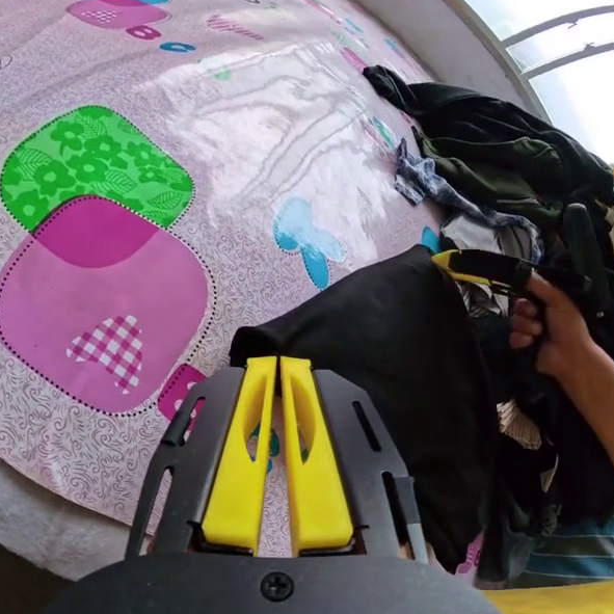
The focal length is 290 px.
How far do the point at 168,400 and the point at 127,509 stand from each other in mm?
92

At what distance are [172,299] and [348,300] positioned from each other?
0.179 m

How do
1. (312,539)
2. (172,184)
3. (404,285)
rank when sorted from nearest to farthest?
(312,539) < (172,184) < (404,285)

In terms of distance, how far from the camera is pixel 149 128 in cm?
25.6

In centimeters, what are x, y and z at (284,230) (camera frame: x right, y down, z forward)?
(-2.4, -8.6, 32.5)

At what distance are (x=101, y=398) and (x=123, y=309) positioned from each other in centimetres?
6.8

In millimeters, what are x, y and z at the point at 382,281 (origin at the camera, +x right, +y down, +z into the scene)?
(99, -35, 380)

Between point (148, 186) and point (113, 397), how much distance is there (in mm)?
191

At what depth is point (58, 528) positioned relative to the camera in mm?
114

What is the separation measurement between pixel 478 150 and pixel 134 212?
2.894ft

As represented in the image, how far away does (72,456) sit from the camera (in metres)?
0.135

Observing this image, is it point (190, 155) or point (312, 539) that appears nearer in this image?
point (312, 539)

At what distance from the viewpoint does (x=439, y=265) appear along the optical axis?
0.437 metres

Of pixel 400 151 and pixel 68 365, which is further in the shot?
pixel 400 151

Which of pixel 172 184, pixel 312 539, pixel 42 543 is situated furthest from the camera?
pixel 172 184

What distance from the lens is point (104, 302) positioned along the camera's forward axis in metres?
0.184

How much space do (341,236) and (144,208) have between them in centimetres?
25.1

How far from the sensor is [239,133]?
13.15 inches

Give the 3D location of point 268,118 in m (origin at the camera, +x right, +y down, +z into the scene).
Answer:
(-0.046, -0.272, 0.378)

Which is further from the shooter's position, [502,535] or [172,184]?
[502,535]

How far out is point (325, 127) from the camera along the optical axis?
466 millimetres

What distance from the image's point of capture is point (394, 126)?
27.36 inches

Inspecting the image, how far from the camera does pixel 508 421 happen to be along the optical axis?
22.10 inches
